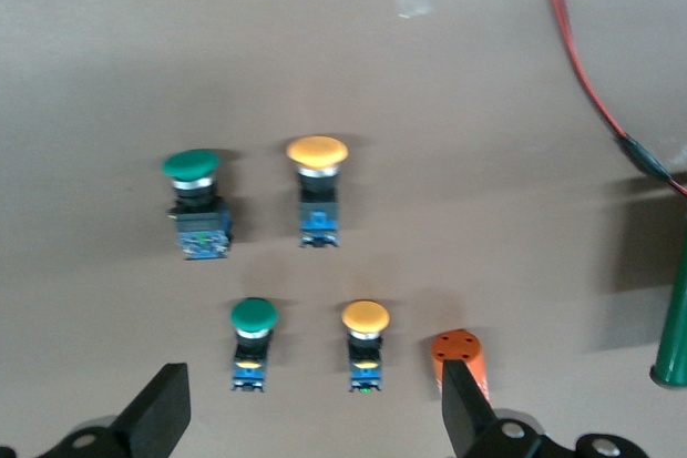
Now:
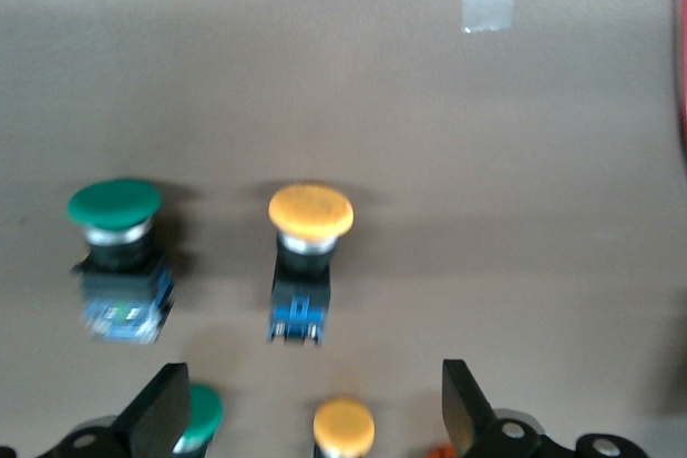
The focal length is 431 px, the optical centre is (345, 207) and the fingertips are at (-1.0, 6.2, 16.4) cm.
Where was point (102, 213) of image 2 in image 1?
[182, 169]
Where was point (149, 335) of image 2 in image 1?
[222, 255]
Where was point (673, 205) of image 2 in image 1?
[580, 118]
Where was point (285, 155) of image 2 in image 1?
[296, 119]
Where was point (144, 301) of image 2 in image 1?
[215, 230]
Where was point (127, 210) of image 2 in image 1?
[197, 166]
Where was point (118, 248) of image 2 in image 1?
[194, 191]
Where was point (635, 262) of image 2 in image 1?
[562, 166]
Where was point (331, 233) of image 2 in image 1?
[331, 161]
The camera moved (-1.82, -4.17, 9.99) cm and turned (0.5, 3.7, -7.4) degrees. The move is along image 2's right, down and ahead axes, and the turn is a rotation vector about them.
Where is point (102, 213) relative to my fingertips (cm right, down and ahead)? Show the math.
Same point in image 1: (182, 169)
Lens distortion: small
Corrected for the turn = (182, 169) rotated by (-0.5, -3.7, 7.4) degrees = (156, 149)
Parallax in y = 149 - 213 = -64 px
Pixels from centre = 149 - 207 = -58 px
Depth = (focal length · move down - pixels from centre · move ahead) / parallax = (431 · (-4.17) - (-58) · 9.99) / (-64) = (-1797.27 - (-579.42)) / (-64) = -1217.85 / (-64) = 19.0 cm
Right of the camera = (x - centre x) · depth / focal length = (102 - 345) · 19.0 / 431 = -10.7 cm
Down from the camera = (y - centre y) · depth / focal length = (213 - 207) · 19.0 / 431 = 0.3 cm
Offset = (right, down, depth) - fingertips = (-10.7, 0.3, 19.0) - (-1.0, 6.2, 16.4) = (-9.7, -5.9, 2.6) cm
Is that point where the fingertips would close? no
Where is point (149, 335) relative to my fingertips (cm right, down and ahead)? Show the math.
Same point in image 1: (222, 255)
Lens distortion: small
Corrected for the turn = (222, 255) rotated by (-0.5, -3.7, 7.4) degrees = (186, 241)
Parallax in y = 241 - 335 = -94 px
Pixels from centre = 241 - 207 = 34 px
Depth = (focal length · move down - pixels from centre · move ahead) / parallax = (431 · (-4.17) - 34 · 9.99) / (-94) = (-1797.27 - 339.66) / (-94) = -2136.93 / (-94) = 22.7 cm
Right of the camera = (x - centre x) · depth / focal length = (149 - 345) · 22.7 / 431 = -10.3 cm
Down from the camera = (y - centre y) · depth / focal length = (335 - 207) · 22.7 / 431 = 6.7 cm
Offset = (right, down, depth) - fingertips = (-10.3, 6.7, 22.7) - (-1.0, 6.2, 16.4) = (-9.3, 0.5, 6.3) cm
Is that point where the fingertips would close? no
